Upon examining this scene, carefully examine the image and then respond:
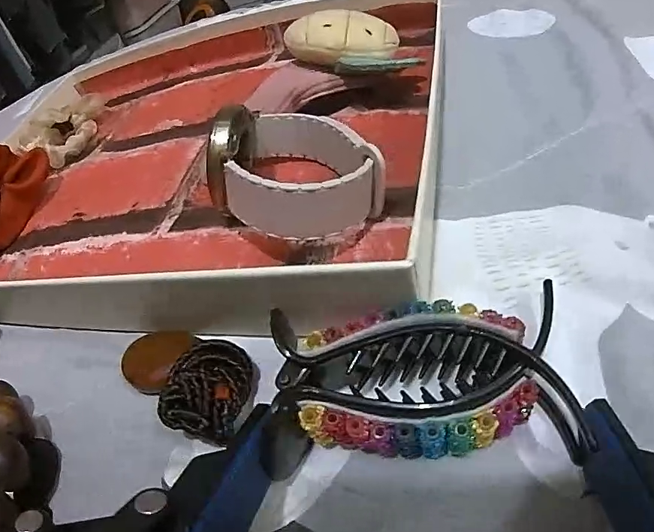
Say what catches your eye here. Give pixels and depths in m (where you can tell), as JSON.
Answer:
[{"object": "shallow cream box", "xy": [165, 293], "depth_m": 0.141}, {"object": "cream hair clip", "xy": [345, 34], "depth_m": 0.214}, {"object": "pale scrunchie", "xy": [63, 131], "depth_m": 0.306}, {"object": "knotted brown ornament", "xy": [206, 387], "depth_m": 0.128}, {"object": "pale leather strap", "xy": [298, 192], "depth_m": 0.150}, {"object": "rainbow beaded band", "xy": [420, 432]}]

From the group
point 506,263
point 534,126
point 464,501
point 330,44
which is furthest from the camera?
point 330,44

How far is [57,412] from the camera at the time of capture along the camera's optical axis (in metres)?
0.155

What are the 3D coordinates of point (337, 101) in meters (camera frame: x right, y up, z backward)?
(0.003, 0.084, -0.227)

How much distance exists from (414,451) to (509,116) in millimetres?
155

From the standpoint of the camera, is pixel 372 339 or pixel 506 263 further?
pixel 506 263

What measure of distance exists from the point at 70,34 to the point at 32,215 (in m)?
2.093

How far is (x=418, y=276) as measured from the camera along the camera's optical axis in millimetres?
118

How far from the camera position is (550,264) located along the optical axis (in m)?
0.135

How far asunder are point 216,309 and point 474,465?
8.8 cm

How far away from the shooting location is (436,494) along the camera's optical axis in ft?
0.337

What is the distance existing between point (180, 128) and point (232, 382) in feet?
0.628

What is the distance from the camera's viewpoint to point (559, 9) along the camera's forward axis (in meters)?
0.267

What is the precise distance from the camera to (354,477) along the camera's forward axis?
0.112 meters

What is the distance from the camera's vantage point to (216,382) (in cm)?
12.9

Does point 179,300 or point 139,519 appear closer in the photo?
point 139,519

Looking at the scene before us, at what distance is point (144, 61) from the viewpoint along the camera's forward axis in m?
0.337

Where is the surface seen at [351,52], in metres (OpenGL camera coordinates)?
(0.008, 0.105, -0.213)
